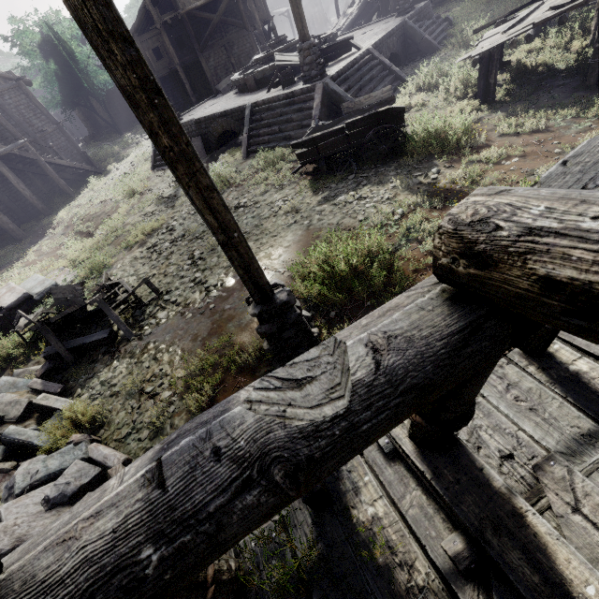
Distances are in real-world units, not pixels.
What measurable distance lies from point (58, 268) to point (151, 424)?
10.2 metres

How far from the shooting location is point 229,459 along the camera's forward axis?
43.8 inches

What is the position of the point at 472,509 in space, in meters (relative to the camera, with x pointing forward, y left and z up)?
(2.46, -1.42, -1.72)

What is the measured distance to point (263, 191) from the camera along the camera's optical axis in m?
9.70

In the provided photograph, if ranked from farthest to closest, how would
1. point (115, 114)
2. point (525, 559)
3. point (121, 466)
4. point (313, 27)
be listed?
point (313, 27) > point (115, 114) > point (121, 466) > point (525, 559)

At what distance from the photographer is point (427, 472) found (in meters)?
2.77

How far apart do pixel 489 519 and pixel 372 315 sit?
7.33ft

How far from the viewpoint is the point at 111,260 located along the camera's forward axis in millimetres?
9844

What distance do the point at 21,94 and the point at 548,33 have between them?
98.1 feet

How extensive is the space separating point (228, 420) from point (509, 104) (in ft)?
35.6

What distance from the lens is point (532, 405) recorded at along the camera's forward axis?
115 inches

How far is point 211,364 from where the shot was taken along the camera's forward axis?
5.07 meters

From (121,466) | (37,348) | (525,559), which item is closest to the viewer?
(525,559)

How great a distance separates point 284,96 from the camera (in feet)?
38.6

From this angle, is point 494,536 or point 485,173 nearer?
point 494,536

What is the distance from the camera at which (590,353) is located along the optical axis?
302 cm

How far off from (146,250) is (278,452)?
1010 cm

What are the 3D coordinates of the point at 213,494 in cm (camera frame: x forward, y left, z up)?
(109, 31, -71)

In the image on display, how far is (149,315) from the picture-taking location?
694cm

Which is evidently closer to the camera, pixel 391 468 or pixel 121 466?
pixel 391 468

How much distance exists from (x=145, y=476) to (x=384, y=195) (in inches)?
284

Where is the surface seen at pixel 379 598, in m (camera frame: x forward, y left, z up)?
(2.44, -0.65, -2.44)

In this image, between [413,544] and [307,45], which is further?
[307,45]
